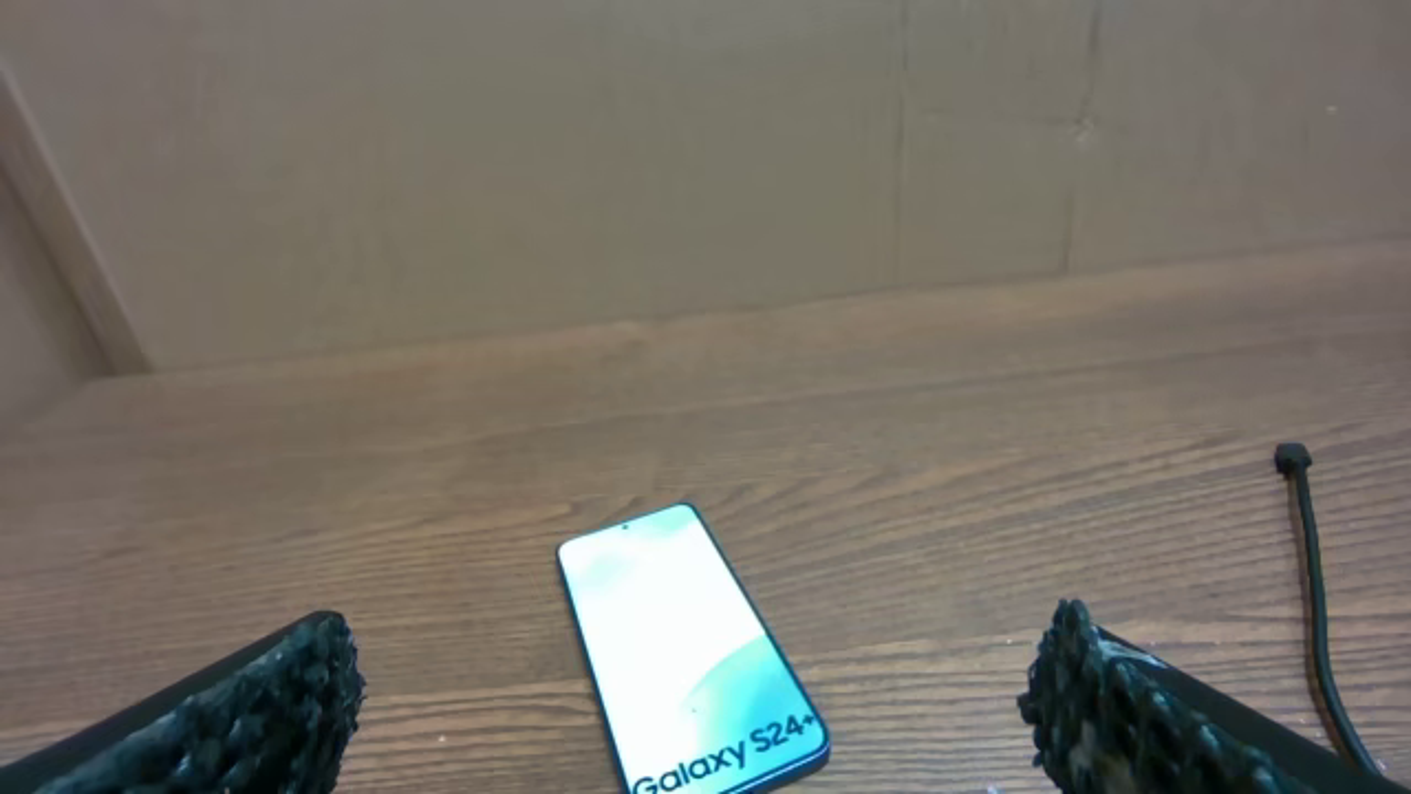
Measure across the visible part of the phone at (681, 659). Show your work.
True size: about 7.3 cm
Opposite edges: (596, 687), (768, 632)
Size in the image = sqrt((768 - 596)^2 + (687 - 632)^2) = 181 px
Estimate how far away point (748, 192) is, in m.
0.58
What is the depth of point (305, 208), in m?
0.58
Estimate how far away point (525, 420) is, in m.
0.50
